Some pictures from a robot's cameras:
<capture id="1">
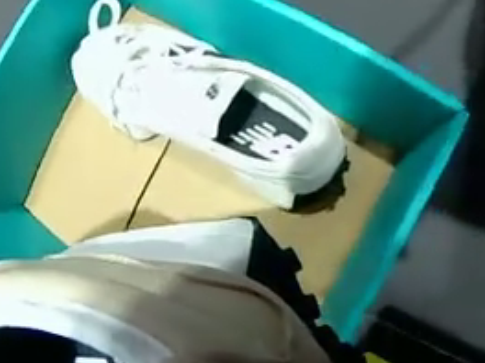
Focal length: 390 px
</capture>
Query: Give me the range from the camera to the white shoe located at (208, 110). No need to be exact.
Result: Roughly 28 centimetres from the viewpoint.
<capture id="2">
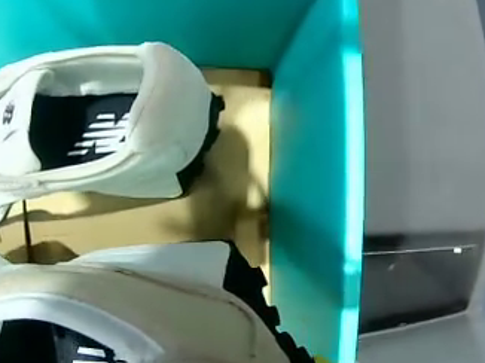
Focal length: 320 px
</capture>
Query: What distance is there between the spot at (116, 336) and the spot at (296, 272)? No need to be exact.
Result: That's roughly 13 centimetres.
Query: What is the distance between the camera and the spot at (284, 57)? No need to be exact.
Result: Around 21 centimetres.
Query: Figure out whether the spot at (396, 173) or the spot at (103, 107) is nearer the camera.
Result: Closer: the spot at (103, 107)
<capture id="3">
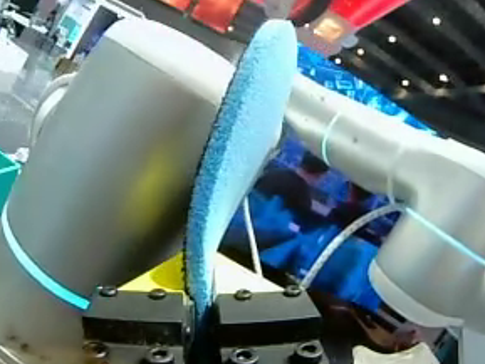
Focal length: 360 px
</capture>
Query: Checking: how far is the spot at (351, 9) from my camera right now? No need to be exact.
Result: Maybe 557 centimetres.
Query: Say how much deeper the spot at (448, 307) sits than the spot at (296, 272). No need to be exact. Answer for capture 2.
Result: 10 centimetres farther.
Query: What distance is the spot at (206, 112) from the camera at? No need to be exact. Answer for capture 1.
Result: Roughly 28 centimetres from the viewpoint.
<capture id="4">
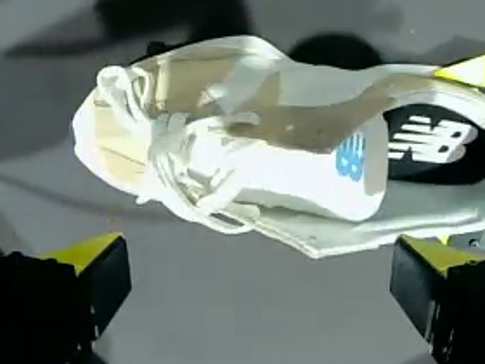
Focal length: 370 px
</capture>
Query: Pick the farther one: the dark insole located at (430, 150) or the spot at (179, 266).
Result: the spot at (179, 266)
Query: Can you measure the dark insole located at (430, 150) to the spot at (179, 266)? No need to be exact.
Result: About 23 centimetres, straight-line.
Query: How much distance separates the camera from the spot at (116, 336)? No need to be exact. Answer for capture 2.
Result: 7 centimetres or so.
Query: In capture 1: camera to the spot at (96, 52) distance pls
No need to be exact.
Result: Roughly 34 centimetres from the viewpoint.
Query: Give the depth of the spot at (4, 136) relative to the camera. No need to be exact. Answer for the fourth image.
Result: Somewhere near 32 centimetres.
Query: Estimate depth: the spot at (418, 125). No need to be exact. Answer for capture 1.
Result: It's roughly 28 centimetres from the lens.
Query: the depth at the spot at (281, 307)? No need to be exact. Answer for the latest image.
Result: Estimated at 32 centimetres.
